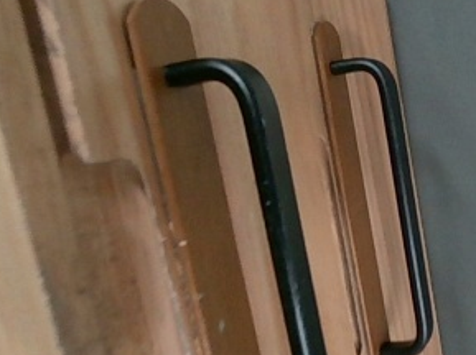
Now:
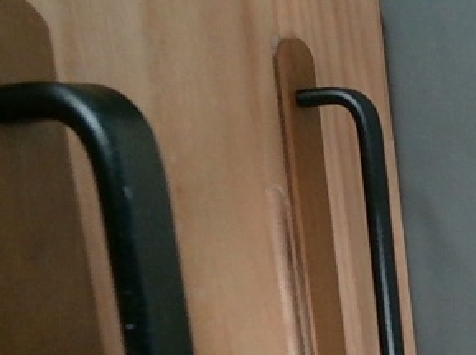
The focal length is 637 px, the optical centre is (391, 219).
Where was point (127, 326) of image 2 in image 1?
[266, 203]
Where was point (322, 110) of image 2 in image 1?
[348, 77]
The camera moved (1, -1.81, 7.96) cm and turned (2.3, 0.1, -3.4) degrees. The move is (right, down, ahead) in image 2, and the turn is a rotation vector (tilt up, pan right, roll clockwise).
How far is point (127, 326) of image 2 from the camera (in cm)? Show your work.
Same point in image 1: (266, 203)
Lens distortion: small
With the camera's turn undone = (266, 203) rotated by (-2.3, -0.1, 3.4) degrees = (265, 221)
Disparity in x = 265 - 127 = 138 px
Pixels from centre = 265 - 391 = -126 px
Depth = (focal length * move right - pixels from centre * move ahead) / disparity = (637 * 1 - (-126) * 7.96) / 138 = (637 - (-1002.96)) / 138 = 1639.96 / 138 = 11.9 cm
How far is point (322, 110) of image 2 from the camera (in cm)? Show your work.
Same point in image 1: (348, 77)
Lens distortion: small
With the camera's turn undone = (348, 77) rotated by (-2.3, -0.1, 3.4) degrees = (355, 101)
Disparity in x = 355 - 322 = 33 px
Pixels from centre = 355 - 391 = -36 px
Depth = (focal length * move right - pixels from centre * move ahead) / disparity = (637 * 1 - (-36) * 7.96) / 33 = (637 - (-286.56)) / 33 = 923.56 / 33 = 28.0 cm
